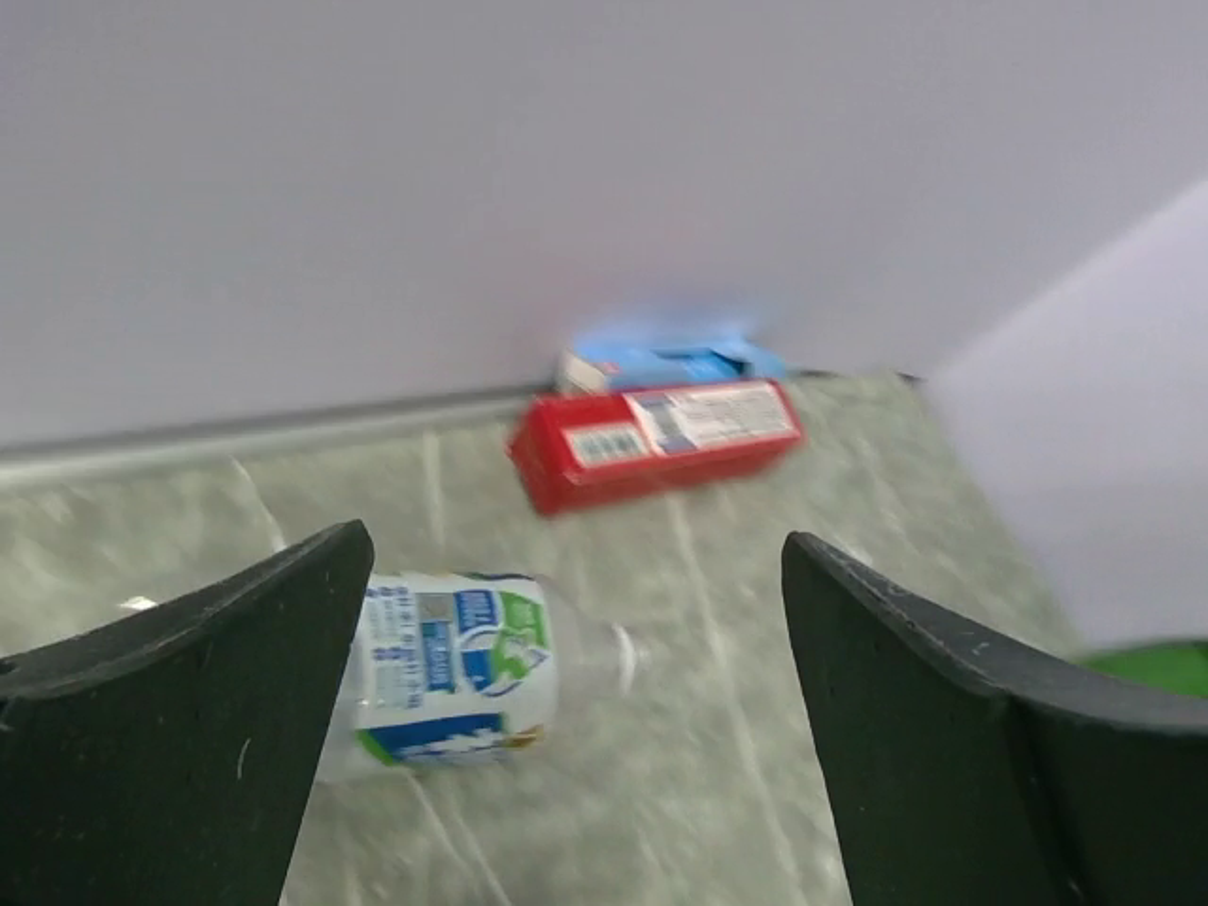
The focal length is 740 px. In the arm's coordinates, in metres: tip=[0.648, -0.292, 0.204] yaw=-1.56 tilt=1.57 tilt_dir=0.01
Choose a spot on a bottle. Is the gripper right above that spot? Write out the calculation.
Bottle: pixel (463, 669)
Spot straight below the gripper: (379, 722)
Gap right in the picture ≈ 0.022 m
Gap up in the picture ≈ 0.021 m
Picture right, in the arm's axes = (cos(yaw), sin(yaw)) = (cos(-1.56), sin(-1.56)) = (0.011, -1.000)
Picture up, in the arm's axes = (-sin(yaw), cos(yaw)) = (1.000, 0.011)
Move = gap right × picture right + gap up × picture up = 0.022 × (0.011, -1.000) + 0.021 × (1.000, 0.011) = (0.021, -0.022) m
Goal = tip + move = (0.648, -0.292) + (0.021, -0.022) = (0.669, -0.314) m
Length of the move = √(0.021² + (-0.022)²) = 0.030 m
Lined up (within 0.02 m)? 0.030 ≥ 0.02, so no
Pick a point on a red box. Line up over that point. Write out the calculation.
Red box: pixel (586, 452)
Spot straight below the gripper: (379, 722)
Gap right in the picture ≈ 0.077 m
Gap up in the picture ≈ 0.152 m
Picture right, in the arm's axes = (cos(yaw), sin(yaw)) = (cos(-1.56), sin(-1.56)) = (0.011, -1.000)
Picture up, in the arm's axes = (-sin(yaw), cos(yaw)) = (1.000, 0.011)
Move = gap right × picture right + gap up × picture up = 0.077 × (0.011, -1.000) + 0.152 × (1.000, 0.011) = (0.153, -0.075) m
Goal = tip + move = (0.648, -0.292) + (0.153, -0.075) = (0.801, -0.367) m
Length of the move = √(0.153² + (-0.075)²) = 0.170 m
Lined up before the move (within 0.02 m)? 0.170 ≥ 0.02, so no
